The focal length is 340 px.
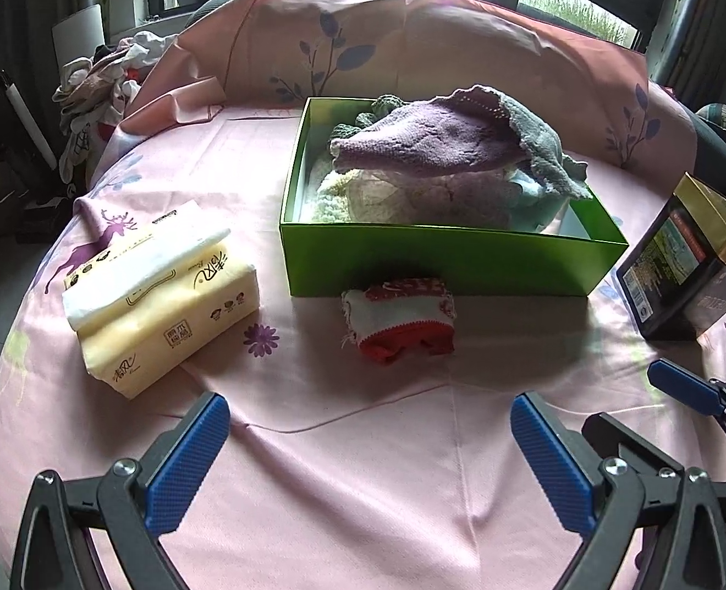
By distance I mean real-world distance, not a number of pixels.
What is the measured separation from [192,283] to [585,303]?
31.9 cm

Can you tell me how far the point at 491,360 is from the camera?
0.737 feet

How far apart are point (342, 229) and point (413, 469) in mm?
147

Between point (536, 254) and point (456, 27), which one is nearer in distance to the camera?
point (536, 254)

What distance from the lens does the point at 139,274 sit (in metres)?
0.168

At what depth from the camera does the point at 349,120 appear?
0.325m

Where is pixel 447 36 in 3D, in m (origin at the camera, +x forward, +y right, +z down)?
(0.410, 0.131, -0.415)

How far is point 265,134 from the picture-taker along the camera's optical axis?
1.252 feet

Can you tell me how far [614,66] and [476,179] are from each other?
56.7 cm

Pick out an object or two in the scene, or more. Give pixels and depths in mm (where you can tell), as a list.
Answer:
- green box (445, 260): 221 mm
- round table (351, 517): 153 mm
- folded red-and-white cloth (401, 318): 202 mm
- black-and-gold tin (692, 268)
- yellow tissue pack (159, 290): 174 mm

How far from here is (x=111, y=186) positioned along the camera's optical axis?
302 millimetres

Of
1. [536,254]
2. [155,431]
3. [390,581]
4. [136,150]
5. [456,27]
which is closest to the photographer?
[390,581]

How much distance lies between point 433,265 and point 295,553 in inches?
7.83

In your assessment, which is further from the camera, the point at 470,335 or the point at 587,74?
the point at 587,74

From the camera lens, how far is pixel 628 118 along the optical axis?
1.413 feet

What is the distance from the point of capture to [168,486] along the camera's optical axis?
0.218 ft

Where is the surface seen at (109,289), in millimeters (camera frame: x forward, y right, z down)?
(157, -150, -4)

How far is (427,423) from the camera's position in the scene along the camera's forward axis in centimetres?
19.5
